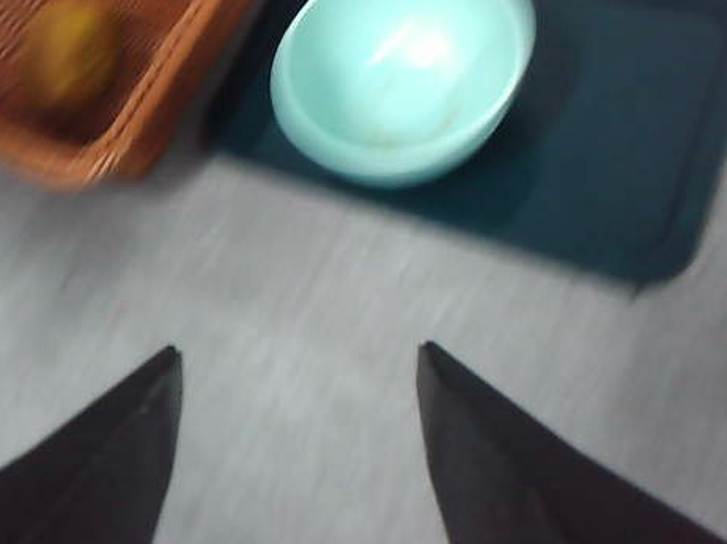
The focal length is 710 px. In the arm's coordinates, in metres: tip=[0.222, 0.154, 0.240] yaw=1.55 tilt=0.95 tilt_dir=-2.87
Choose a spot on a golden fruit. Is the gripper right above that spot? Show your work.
Golden fruit: at (73, 47)
Spot straight below the gripper: (484, 511)
Offset right in the image ≈ -0.204 m
Offset up in the image ≈ 0.260 m
Image right, in the arm's axes = (cos(yaw), sin(yaw)) = (cos(1.55), sin(1.55)) = (0.021, 1.000)
Image up, in the arm's axes = (-sin(yaw), cos(yaw)) = (-1.000, 0.021)
Move = offset right × image right + offset up × image up = -0.204 × (0.021, 1.000) + 0.260 × (-1.000, 0.021) = (-0.264, -0.199) m
New position = tip + move = (0.222, 0.154) + (-0.264, -0.199) = (-0.042, -0.045) m
Length of the move = √((-0.264)² + (-0.199)²) = 0.331 m
Lined up (within 0.02 m)? 0.331 ≥ 0.02, so no
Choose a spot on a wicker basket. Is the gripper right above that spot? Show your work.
Wicker basket: at (18, 60)
Spot straight below the gripper: (484, 511)
Offset right in the image ≈ -0.275 m
Offset up in the image ≈ 0.292 m
Image right, in the arm's axes = (cos(yaw), sin(yaw)) = (cos(1.55), sin(1.55)) = (0.021, 1.000)
Image up, in the arm's axes = (-sin(yaw), cos(yaw)) = (-1.000, 0.021)
Move = offset right × image right + offset up × image up = -0.275 × (0.021, 1.000) + 0.292 × (-1.000, 0.021) = (-0.298, -0.269) m
New position = tip + move = (0.222, 0.154) + (-0.298, -0.269) = (-0.076, -0.115) m
Length of the move = √((-0.298)² + (-0.269)²) = 0.401 m
Lined up (within 0.02 m)? 0.401 ≥ 0.02, so no
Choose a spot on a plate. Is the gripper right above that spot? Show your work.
Plate: at (630, 121)
Spot straight below the gripper: (484, 511)
Offset right in the image ≈ 0.092 m
Offset up in the image ≈ 0.171 m
Image right, in the arm's axes = (cos(yaw), sin(yaw)) = (cos(1.55), sin(1.55)) = (0.021, 1.000)
Image up, in the arm's axes = (-sin(yaw), cos(yaw)) = (-1.000, 0.021)
Move = offset right × image right + offset up × image up = 0.092 × (0.021, 1.000) + 0.171 × (-1.000, 0.021) = (-0.169, 0.096) m
New position = tip + move = (0.222, 0.154) + (-0.169, 0.096) = (0.053, 0.250) m
Length of the move = √((-0.169)² + 0.096²) = 0.194 m
Lined up (within 0.02 m)? 0.194 ≥ 0.02, so no
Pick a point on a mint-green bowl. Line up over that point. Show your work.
Mint-green bowl: at (403, 62)
Spot straight below the gripper: (484, 511)
Offset right in the image ≈ -0.012 m
Offset up in the image ≈ 0.226 m
Image right, in the arm's axes = (cos(yaw), sin(yaw)) = (cos(1.55), sin(1.55)) = (0.021, 1.000)
Image up, in the arm's axes = (-sin(yaw), cos(yaw)) = (-1.000, 0.021)
Move = offset right × image right + offset up × image up = -0.012 × (0.021, 1.000) + 0.226 × (-1.000, 0.021) = (-0.226, -0.007) m
New position = tip + move = (0.222, 0.154) + (-0.226, -0.007) = (-0.004, 0.147) m
Length of the move = √((-0.226)² + (-0.007)²) = 0.226 m
Lined up to begin with (within 0.02 m)? 0.226 ≥ 0.02, so no
